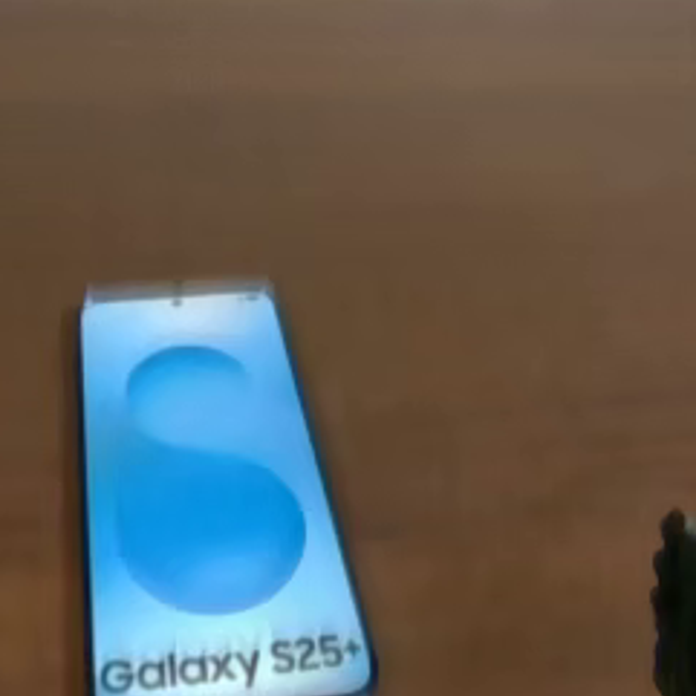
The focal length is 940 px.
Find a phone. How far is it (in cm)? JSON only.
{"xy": [226, 619], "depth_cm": 25.6}
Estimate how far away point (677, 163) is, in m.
0.47
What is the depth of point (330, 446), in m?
0.32
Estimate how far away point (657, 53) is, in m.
0.57
